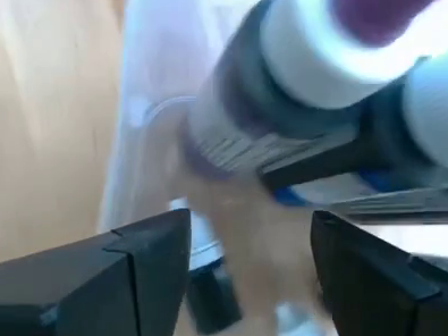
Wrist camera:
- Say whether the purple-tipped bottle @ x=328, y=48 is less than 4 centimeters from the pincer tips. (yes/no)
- no
